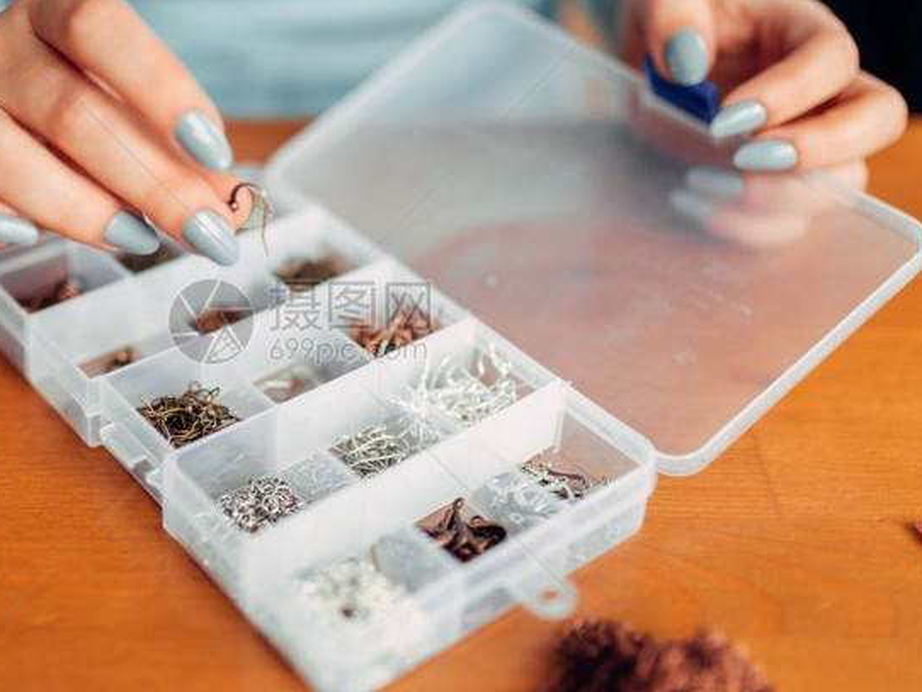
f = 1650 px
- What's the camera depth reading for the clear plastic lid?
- Around 42.9 cm.
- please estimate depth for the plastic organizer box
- Close to 40.9 cm.
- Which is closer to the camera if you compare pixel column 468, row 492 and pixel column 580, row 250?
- Should be pixel column 468, row 492.
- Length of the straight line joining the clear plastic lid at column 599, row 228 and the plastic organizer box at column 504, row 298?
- About 3.8 cm.
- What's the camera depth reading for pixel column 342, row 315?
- Depth: 39.5 cm.
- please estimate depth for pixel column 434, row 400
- Depth: 37.1 cm.
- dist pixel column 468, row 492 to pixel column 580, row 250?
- ~9.2 cm
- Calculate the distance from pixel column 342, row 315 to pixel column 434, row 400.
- I get 3.7 cm.
